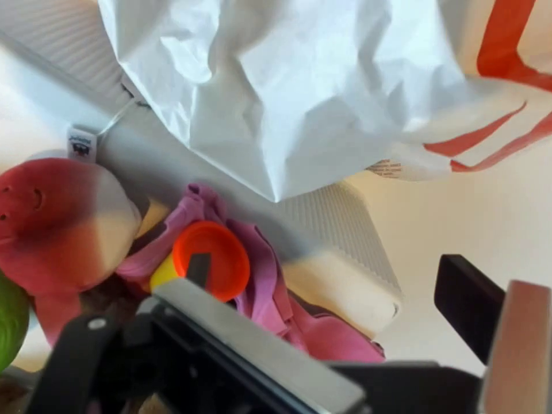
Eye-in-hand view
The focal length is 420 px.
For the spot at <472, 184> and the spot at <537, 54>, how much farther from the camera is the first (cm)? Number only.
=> 25.6
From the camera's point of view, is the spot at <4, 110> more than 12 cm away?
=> Yes
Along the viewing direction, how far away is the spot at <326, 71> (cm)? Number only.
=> 16.6
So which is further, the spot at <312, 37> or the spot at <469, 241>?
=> spot at <469, 241>
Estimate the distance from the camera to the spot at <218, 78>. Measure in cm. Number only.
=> 17.6
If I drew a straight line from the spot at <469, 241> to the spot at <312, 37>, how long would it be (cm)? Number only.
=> 38.9
